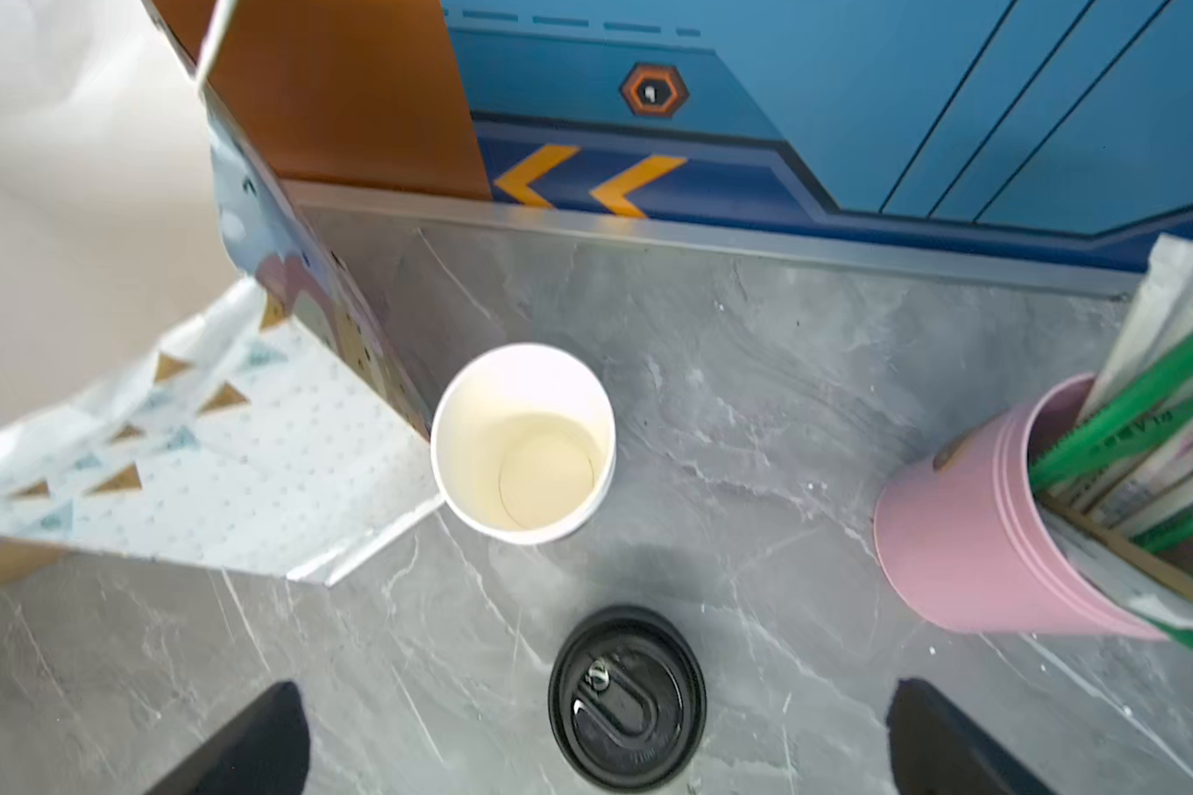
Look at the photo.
Query: Estimate the camera-relative 3D coordinates of the paper cup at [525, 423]. Units: inches. Axes: x forward, y right, z up.
Result: 13.4, -1.7, -1.0
Query: What are the coordinates, in inches, of the black lid in a camera-centered frame with axes x forward, y right, z up?
Result: 12.8, 0.6, -6.0
